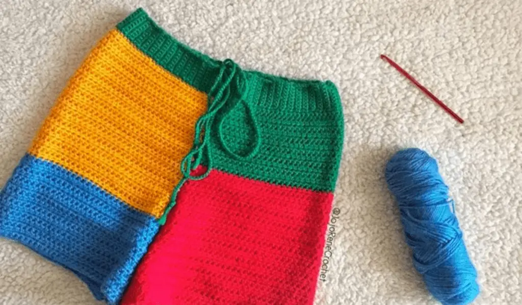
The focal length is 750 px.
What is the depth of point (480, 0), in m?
1.10
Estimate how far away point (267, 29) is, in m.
1.09
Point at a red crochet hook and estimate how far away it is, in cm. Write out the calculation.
Position in the image: (423, 89)
Edge pixels: (382, 54), (463, 122)
Apparent span = sqrt((463 - 382)^2 + (122 - 54)^2) = 106 px
Actual span ≈ 15.3 cm
Distance = focal length * actual span / apparent span = 750 * 15.3 / 106 = 108.3 cm
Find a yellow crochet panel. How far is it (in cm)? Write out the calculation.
Position in the image: (124, 125)
Edge pixels: (92, 50), (159, 215)
Apparent span = sqrt((159 - 92)^2 + (215 - 50)^2) = 178 px
Actual span ≈ 24.1 cm
Distance = focal length * actual span / apparent span = 750 * 24.1 / 178 = 101.5 cm
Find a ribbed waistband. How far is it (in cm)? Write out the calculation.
Position in the image: (209, 71)
Edge pixels: (118, 28), (341, 115)
Apparent span = sqrt((341 - 118)^2 + (115 - 28)^2) = 239 px
Actual span ≈ 33.1 cm
Distance = focal length * actual span / apparent span = 750 * 33.1 / 239 = 103.9 cm
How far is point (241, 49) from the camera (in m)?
1.08
